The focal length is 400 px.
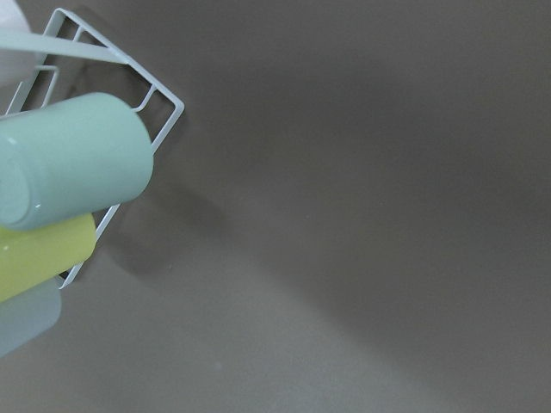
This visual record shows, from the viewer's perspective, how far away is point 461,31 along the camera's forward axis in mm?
293

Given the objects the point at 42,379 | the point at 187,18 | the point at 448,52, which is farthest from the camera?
the point at 42,379

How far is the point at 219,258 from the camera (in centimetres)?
37.7

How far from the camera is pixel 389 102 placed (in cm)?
31.4

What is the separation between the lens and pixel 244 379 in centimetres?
40.8

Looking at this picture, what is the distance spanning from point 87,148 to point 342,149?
0.631 feet

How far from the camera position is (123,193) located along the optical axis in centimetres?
25.9

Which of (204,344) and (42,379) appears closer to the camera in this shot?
(204,344)

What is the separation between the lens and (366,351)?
37.5 cm

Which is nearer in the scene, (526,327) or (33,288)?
(33,288)

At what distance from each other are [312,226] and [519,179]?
16.7 centimetres

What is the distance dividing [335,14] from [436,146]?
129 millimetres

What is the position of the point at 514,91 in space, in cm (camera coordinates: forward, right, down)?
(29.7, 17.7, -8.7)

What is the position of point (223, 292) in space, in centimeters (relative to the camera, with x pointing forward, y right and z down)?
(38.6, -5.1, 8.0)

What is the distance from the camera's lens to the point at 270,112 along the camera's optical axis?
0.33 metres

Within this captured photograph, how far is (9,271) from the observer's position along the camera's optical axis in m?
0.24

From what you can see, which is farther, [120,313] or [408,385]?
[120,313]

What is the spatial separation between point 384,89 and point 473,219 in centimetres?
12.9

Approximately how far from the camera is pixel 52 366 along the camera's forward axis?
0.45 m

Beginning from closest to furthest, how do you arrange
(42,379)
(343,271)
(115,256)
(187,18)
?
(187,18), (343,271), (115,256), (42,379)

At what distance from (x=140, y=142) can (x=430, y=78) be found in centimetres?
21.7

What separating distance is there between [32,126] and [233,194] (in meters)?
0.18

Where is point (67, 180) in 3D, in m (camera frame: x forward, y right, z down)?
(0.213, -0.111, -0.015)
